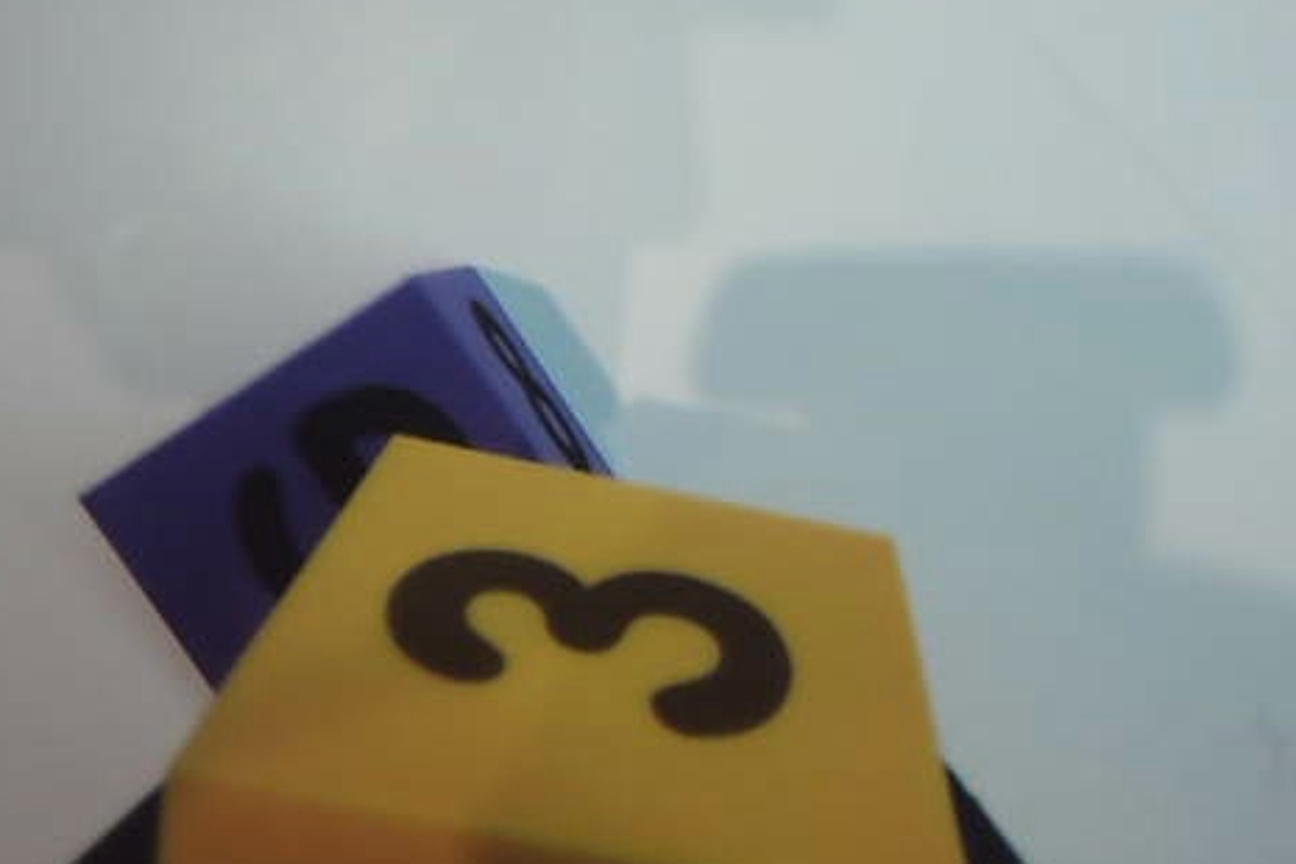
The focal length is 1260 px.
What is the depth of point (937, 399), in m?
0.208
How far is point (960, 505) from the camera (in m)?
0.209
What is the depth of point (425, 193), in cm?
20.5
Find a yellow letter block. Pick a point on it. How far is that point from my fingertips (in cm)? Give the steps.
Where the fingertips would meet: at (574, 790), depth ≈ 9.6 cm
Yellow letter block: at (556, 717), depth ≈ 8.5 cm
Forward = object depth − fingertip depth = 8.5 − 9.6 = -1.1 cm
Right of the fingertips ≈ 0.0 cm
Down from the fingertips ≈ -0.9 cm
Straight-line distance = √(forward² + right² + down²) = √((-1.1)² + 0.0² + (-0.9)²) = 1.4 cm
